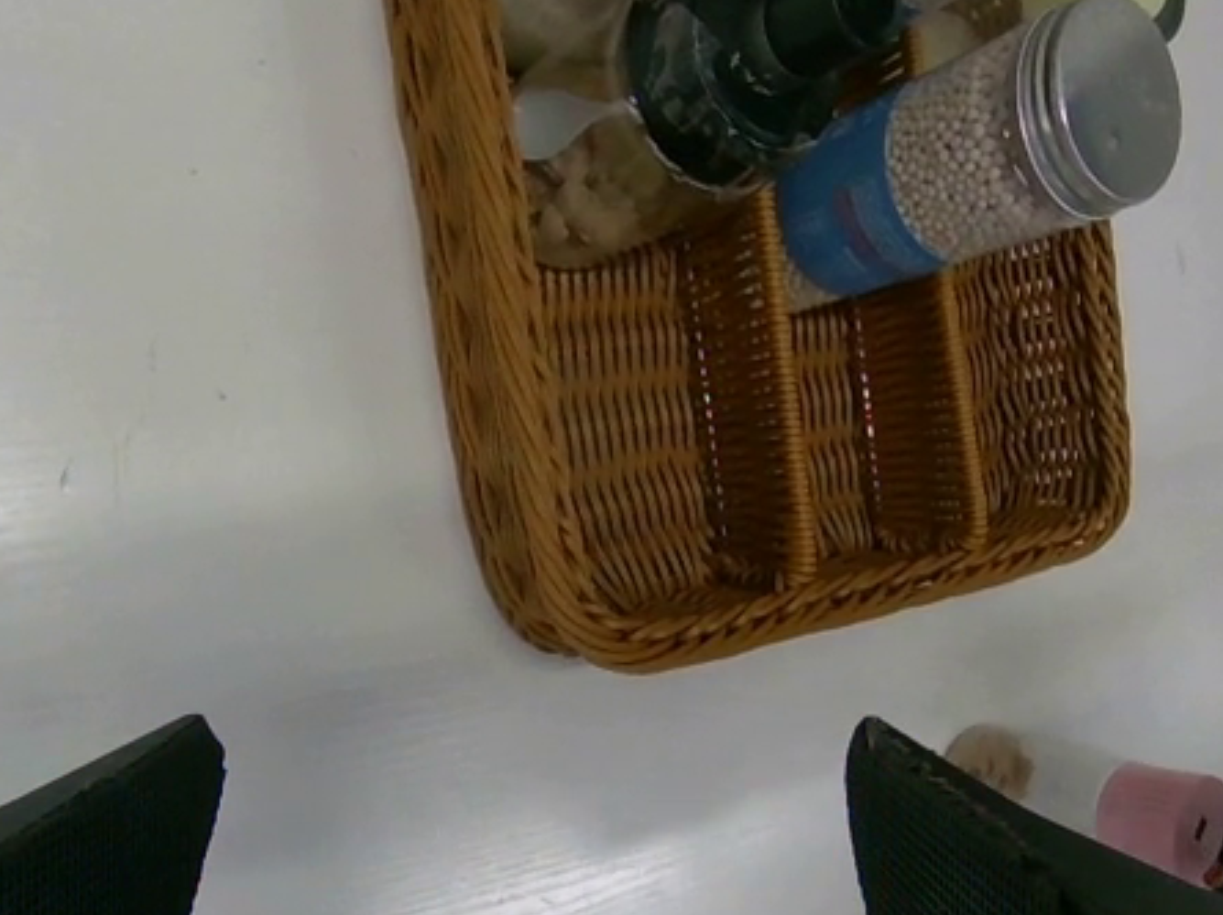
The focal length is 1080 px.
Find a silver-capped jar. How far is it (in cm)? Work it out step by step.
Pixel: (1037, 136)
Edge pixels: (938, 72), (1012, 247)
Apparent size = sqrt((1012 - 938)^2 + (247 - 72)^2) = 190 px
True size ≈ 5.5 cm
Distance from the camera = focal length * true size / apparent size = 1080 * 5.5 / 190 = 31.3 cm
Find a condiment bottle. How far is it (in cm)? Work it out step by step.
Pixel: (713, 81)
Edge pixels: (632, 2), (763, 179)
Apparent size = sqrt((763 - 632)^2 + (179 - 2)^2) = 220 px
True size ≈ 5.6 cm
Distance from the camera = focal length * true size / apparent size = 1080 * 5.6 / 220 = 27.5 cm
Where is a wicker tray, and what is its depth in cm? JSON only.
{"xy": [707, 476], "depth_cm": 40.7}
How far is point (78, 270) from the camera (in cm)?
29.9
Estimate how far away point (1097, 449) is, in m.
0.46
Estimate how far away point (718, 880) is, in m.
0.42
